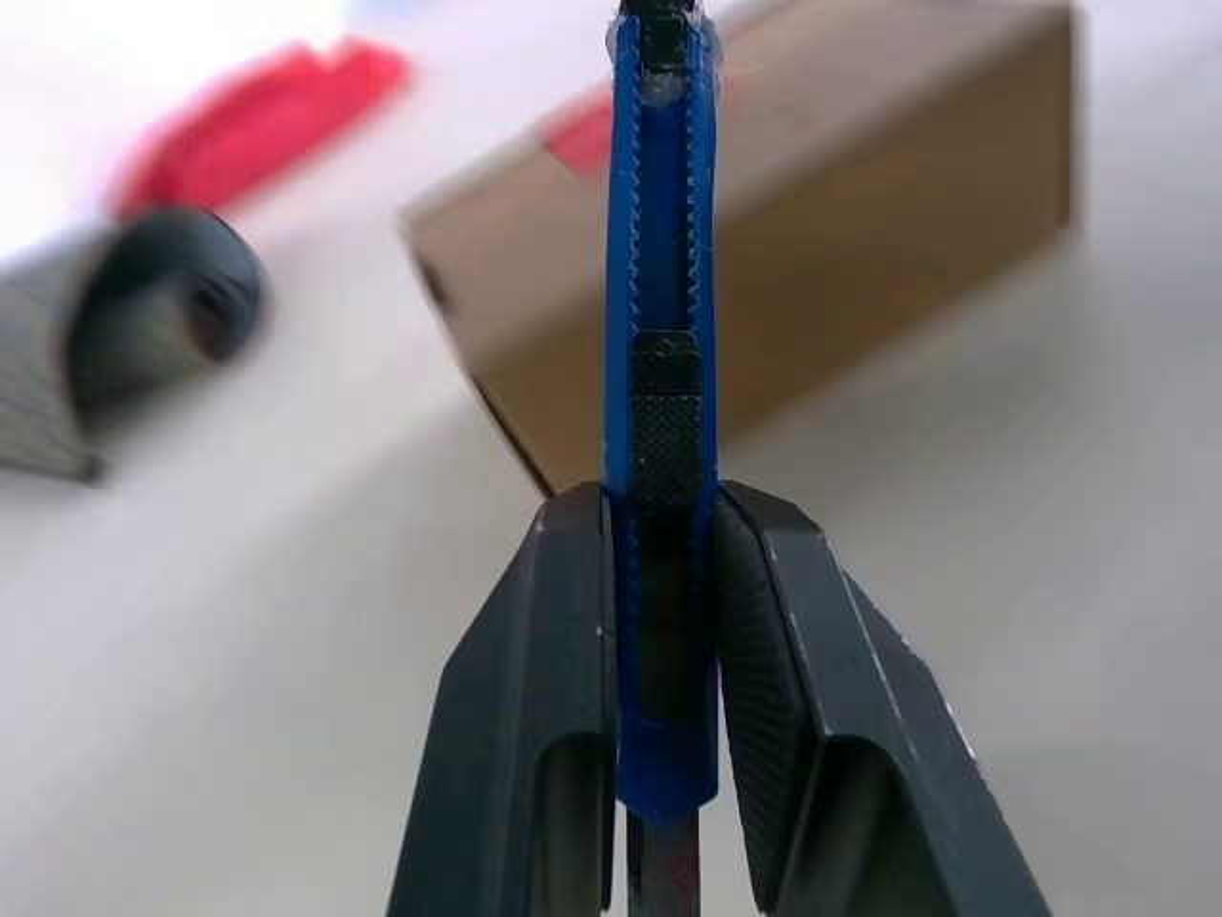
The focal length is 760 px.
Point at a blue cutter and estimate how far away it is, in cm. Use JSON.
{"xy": [657, 289], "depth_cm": 9.5}
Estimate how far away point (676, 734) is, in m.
0.086
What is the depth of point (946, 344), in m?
0.201
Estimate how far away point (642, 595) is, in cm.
8.5
